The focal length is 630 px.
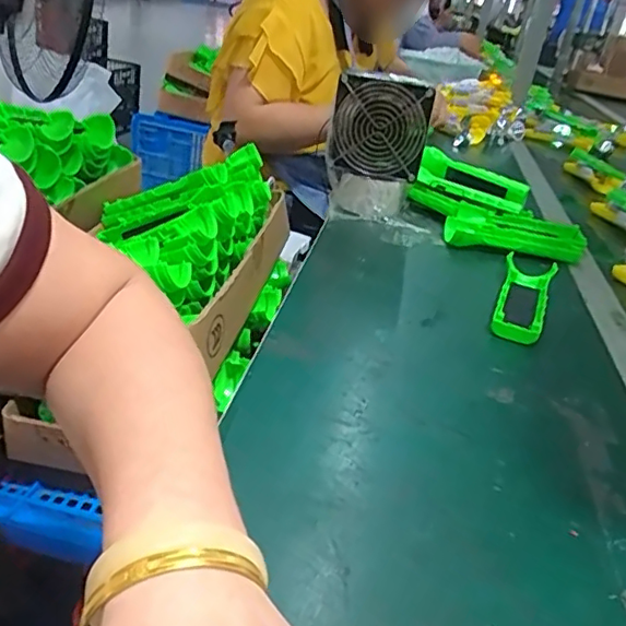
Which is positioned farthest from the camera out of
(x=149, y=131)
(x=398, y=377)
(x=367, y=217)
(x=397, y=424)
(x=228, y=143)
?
(x=149, y=131)

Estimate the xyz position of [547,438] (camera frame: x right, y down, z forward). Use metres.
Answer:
(0.170, 0.091, 0.457)

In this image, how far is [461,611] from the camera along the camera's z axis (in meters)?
0.315

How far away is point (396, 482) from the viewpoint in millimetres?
393

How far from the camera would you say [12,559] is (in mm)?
531

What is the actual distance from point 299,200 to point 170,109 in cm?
96.6

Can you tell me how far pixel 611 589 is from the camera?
0.340m

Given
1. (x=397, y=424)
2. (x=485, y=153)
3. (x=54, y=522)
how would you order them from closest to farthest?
(x=397, y=424) → (x=54, y=522) → (x=485, y=153)

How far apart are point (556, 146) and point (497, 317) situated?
125.2 centimetres

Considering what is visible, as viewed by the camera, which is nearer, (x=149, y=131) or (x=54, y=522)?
(x=54, y=522)

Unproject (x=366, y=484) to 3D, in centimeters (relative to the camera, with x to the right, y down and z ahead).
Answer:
(3.3, 10.5, 38.7)

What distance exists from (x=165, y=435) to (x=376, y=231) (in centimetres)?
61.0

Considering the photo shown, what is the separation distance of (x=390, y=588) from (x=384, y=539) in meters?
0.032

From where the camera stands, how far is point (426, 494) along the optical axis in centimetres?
38.7

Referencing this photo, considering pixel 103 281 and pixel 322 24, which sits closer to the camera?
pixel 103 281

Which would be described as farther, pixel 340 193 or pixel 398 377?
pixel 340 193

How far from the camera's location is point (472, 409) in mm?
475

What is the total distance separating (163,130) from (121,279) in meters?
1.898

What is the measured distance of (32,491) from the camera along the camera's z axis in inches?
24.35

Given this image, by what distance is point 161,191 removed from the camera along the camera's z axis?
78.6 centimetres

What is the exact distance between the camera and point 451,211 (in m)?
0.851

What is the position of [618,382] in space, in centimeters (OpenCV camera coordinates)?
(26.3, 6.0, 54.5)

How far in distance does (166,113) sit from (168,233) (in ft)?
5.308
